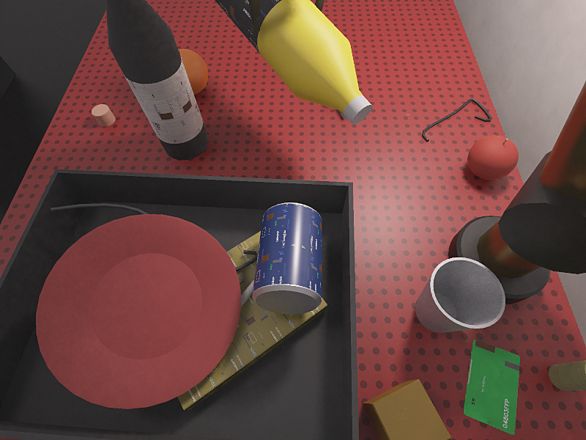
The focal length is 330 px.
From where the picture was taken, the plate at pixel x=138, y=311 is about 36.6cm away.
For the bottle at pixel x=304, y=53 versus the cylinder at pixel x=103, y=115, closer to the camera is the bottle.
In this image, the depth of the card at pixel x=492, y=386 is roughly 37.9cm.
Between point x=391, y=396 and point x=151, y=144, the one more in the foreground is point x=391, y=396.
In camera coordinates, point x=56, y=427 has a depth of 35.1cm.
Looking at point x=93, y=196 and point x=351, y=116, the camera sits closer to point x=351, y=116.
